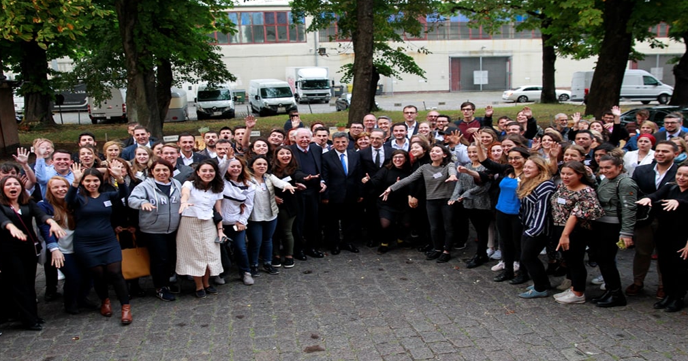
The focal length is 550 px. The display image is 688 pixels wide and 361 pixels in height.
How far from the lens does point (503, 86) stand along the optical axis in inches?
2230

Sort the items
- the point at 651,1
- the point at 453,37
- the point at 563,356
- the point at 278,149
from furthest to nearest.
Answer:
the point at 453,37
the point at 651,1
the point at 278,149
the point at 563,356

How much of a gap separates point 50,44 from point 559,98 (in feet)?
109

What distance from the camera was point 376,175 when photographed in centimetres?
822

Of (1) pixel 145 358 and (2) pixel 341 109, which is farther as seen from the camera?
(2) pixel 341 109

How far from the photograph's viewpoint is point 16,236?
5.28 m

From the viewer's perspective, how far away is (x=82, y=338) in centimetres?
543

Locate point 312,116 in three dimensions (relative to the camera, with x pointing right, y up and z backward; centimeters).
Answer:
(-140, 284, -2424)

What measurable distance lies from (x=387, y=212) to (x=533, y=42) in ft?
172

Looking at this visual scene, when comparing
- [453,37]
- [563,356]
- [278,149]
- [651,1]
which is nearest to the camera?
[563,356]

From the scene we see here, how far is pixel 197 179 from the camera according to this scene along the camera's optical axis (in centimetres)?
636

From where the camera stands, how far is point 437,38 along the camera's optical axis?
54575 mm

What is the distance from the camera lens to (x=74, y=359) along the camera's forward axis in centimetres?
498

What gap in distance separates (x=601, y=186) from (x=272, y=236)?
412 centimetres

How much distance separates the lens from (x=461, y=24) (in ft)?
178

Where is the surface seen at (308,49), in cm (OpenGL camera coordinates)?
(-336, 1255, -5263)

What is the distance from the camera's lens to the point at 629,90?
117 feet

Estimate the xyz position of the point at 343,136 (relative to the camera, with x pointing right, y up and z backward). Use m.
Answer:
(-0.01, 0.65, -8.09)

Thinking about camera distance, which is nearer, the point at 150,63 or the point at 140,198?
the point at 140,198

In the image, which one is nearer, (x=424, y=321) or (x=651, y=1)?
(x=424, y=321)

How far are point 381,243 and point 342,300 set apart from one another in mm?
2030

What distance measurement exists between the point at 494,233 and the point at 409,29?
17689mm

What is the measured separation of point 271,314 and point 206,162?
189 centimetres
